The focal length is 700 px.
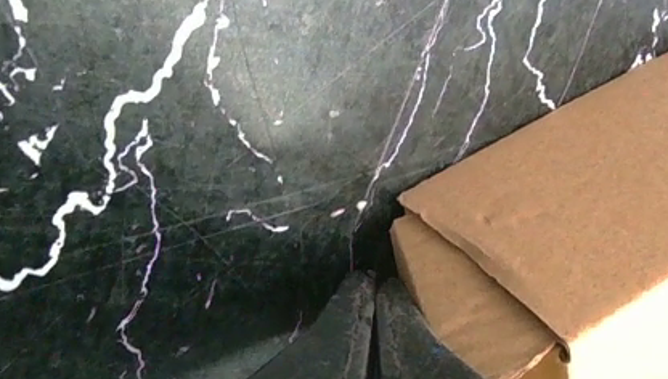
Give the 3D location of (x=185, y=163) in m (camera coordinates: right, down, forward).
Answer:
(-0.025, -0.004, 0.118)

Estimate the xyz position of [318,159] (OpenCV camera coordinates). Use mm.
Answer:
(-3, -5, 130)

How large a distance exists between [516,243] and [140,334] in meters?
0.071

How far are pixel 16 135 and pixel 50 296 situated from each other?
0.095ft

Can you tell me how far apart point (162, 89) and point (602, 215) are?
81 mm

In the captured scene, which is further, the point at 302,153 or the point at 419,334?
the point at 302,153

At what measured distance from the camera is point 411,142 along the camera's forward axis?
0.456 feet

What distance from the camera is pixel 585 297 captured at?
0.370ft

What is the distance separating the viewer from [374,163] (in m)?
0.137

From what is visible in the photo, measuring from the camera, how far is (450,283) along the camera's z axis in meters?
0.124

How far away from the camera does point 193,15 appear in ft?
0.354

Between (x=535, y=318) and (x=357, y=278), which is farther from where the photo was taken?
(x=357, y=278)

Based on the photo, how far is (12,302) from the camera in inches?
4.51

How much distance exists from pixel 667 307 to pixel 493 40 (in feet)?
0.199

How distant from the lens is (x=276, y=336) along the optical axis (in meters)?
0.145

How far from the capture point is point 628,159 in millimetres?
135

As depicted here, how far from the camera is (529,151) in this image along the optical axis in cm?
14.4

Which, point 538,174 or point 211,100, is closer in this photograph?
point 211,100

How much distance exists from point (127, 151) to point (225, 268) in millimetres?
31

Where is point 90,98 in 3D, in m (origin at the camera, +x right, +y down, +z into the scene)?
(-0.036, -0.013, 0.106)
